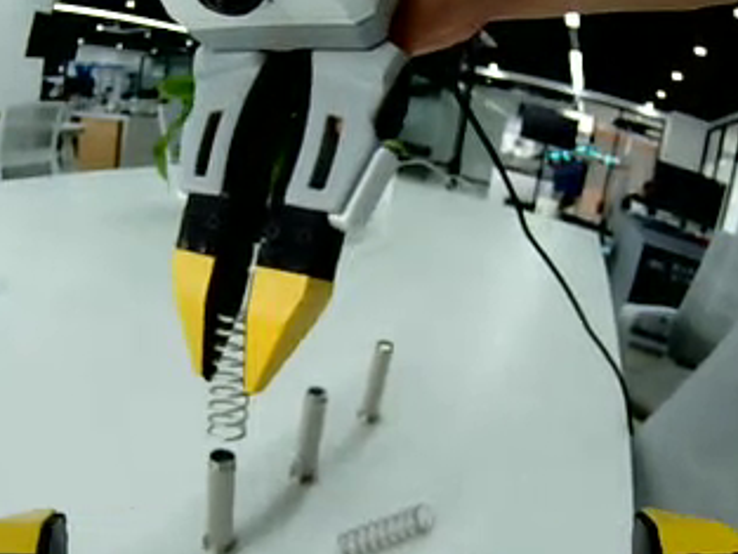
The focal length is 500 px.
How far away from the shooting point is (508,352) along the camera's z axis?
50.1 cm

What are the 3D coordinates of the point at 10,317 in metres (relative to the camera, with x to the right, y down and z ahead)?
(-0.314, 0.031, 0.357)

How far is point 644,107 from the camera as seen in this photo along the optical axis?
5.750 metres

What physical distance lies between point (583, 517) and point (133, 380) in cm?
31.7

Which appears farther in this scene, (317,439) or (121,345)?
(121,345)

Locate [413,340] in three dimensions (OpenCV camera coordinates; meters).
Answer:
(0.044, 0.062, 0.484)

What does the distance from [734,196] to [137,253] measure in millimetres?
5986

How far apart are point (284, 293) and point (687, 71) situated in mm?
6605

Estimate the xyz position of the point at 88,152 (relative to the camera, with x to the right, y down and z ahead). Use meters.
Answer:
(-2.644, -1.235, 4.128)

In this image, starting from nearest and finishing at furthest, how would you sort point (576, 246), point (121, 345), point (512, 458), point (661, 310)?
point (512, 458)
point (121, 345)
point (576, 246)
point (661, 310)

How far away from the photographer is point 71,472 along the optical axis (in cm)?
22.0

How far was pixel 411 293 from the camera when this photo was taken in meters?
0.620

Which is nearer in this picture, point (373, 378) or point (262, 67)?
point (262, 67)

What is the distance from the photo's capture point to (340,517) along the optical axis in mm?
242

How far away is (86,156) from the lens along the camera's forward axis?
4141mm

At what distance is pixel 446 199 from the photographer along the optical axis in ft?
5.343

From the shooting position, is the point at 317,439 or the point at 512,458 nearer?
the point at 317,439

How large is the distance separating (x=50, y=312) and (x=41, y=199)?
0.524 meters

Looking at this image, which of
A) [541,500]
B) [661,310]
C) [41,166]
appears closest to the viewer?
[541,500]

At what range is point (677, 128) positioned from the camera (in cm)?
565.8

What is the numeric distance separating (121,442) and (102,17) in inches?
281.81

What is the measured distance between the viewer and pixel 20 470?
208mm

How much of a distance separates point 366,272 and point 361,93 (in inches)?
20.22
